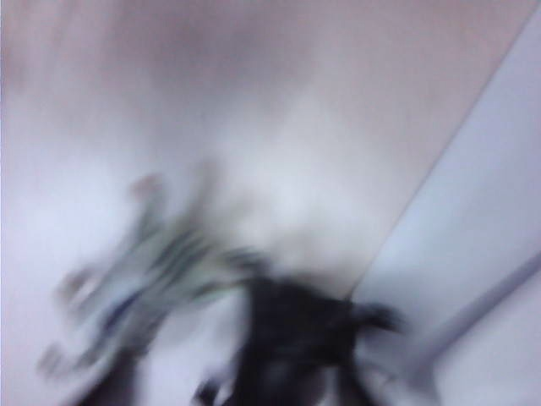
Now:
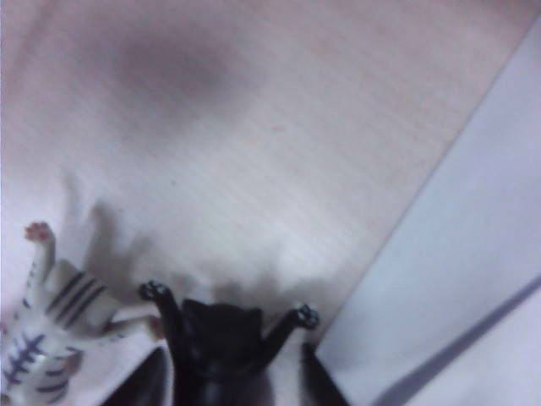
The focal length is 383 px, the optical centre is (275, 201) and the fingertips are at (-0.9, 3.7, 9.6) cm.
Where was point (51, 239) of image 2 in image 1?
[157, 195]
